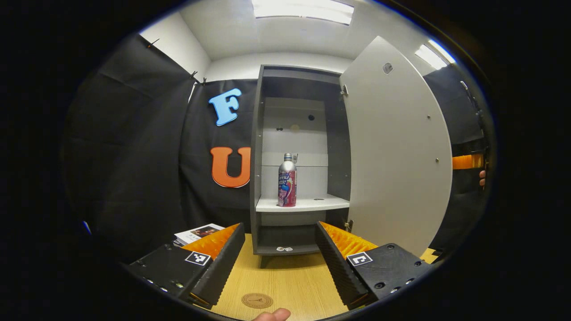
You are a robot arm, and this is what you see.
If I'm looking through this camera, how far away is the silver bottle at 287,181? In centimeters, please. Close to 43.5 cm.
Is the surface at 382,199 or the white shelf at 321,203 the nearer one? The surface at 382,199 sits closer.
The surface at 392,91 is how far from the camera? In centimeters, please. It's 23.4 cm away.
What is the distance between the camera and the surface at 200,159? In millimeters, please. The camera is 822 mm from the surface at 200,159.
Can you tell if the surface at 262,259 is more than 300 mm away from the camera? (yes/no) Yes
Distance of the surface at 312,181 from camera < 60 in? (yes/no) Yes
